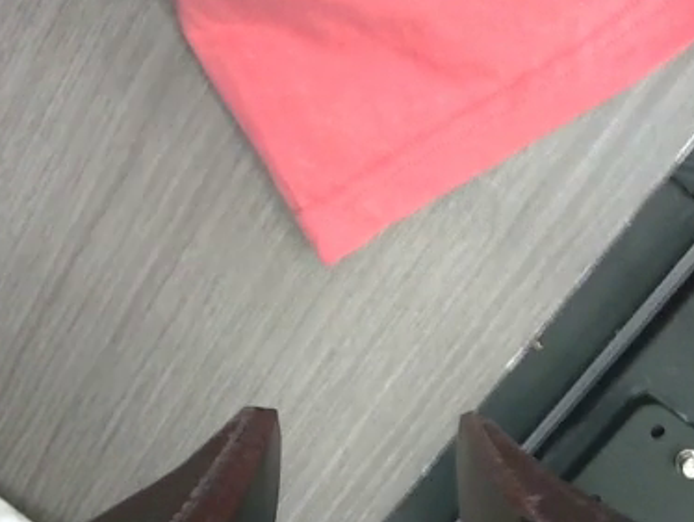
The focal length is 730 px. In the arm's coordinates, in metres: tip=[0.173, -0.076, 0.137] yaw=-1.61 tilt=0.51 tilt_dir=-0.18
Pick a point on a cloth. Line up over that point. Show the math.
Cloth: pixel (390, 36)
Going straight down, the gripper lands at: (342, 259)
Error right in the picture ≈ 0.016 m
Error up in the picture ≈ 0.076 m
Picture right, in the arm's axes = (cos(yaw), sin(yaw)) = (cos(-1.61), sin(-1.61)) = (-0.039, -0.999)
Picture up, in the arm's axes = (-sin(yaw), cos(yaw)) = (0.999, -0.039)
Move = error right × picture right + error up × picture up = 0.016 × (-0.039, -0.999) + 0.076 × (0.999, -0.039) = (0.075, -0.019) m
Goal = tip + move = (0.173, -0.076) + (0.075, -0.019) = (0.248, -0.095) m
Length of the move = √(0.075² + (-0.019)²) = 0.077 m
Lined up before moving (within 0.02 m)? 0.077 ≥ 0.02, so no
